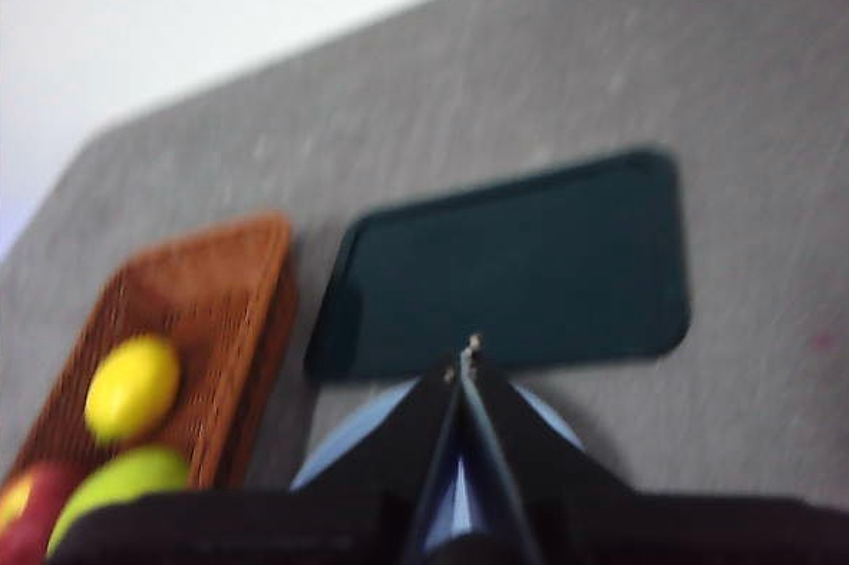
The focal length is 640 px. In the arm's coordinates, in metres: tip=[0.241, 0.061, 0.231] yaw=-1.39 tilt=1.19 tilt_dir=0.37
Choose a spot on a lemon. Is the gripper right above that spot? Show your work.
Lemon: pixel (136, 380)
Going straight down, the gripper lands: below the picture
Gap right in the picture ≈ -0.339 m
Gap up in the picture ≈ 0.194 m
Picture right, in the arm's axes = (cos(yaw), sin(yaw)) = (cos(-1.39), sin(-1.39)) = (0.180, -0.984)
Picture up, in the arm's axes = (-sin(yaw), cos(yaw)) = (0.984, 0.180)
Move = gap right × picture right + gap up × picture up = -0.339 × (0.180, -0.984) + 0.194 × (0.984, 0.180) = (0.130, 0.368) m
Target = tip + move = (0.241, 0.061) + (0.130, 0.368) = (0.371, 0.429) m
Length of the move = √(0.130² + 0.368²) = 0.390 m
Lined up (within 0.02 m)? 0.390 ≥ 0.02, so no
